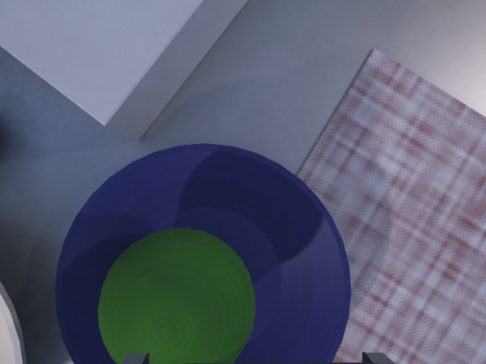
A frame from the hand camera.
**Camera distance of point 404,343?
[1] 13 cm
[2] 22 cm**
[2] 22 cm

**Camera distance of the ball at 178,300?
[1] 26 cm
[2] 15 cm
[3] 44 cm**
[2] 15 cm

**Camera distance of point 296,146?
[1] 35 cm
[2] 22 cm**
[2] 22 cm

